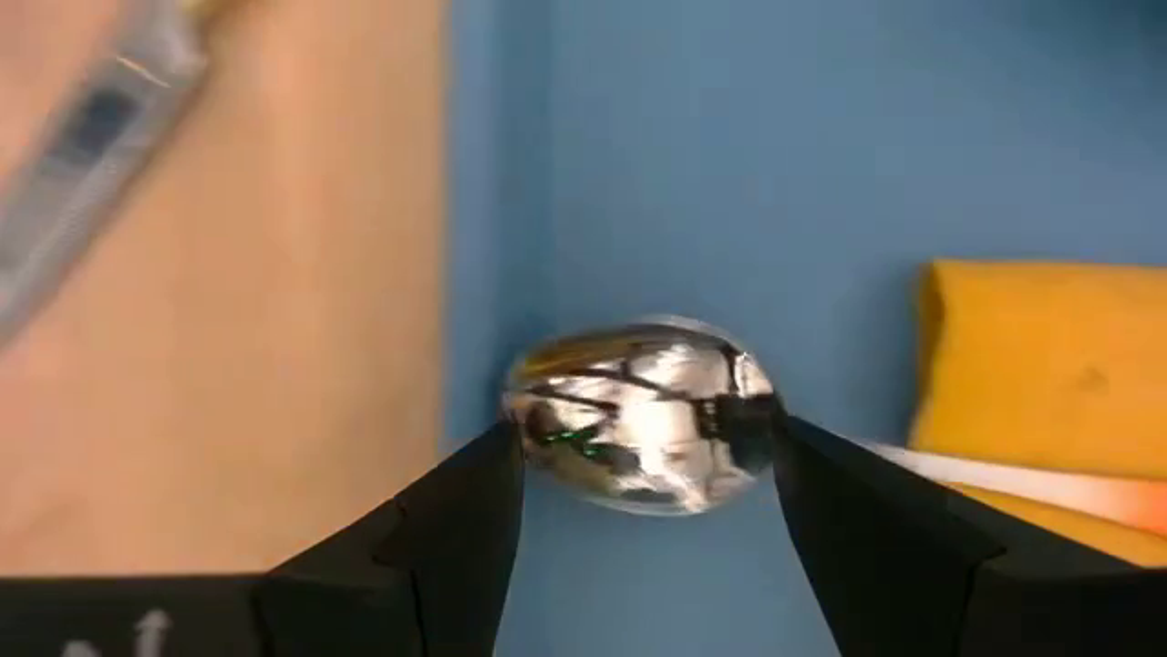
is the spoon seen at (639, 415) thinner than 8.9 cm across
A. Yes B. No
A. Yes
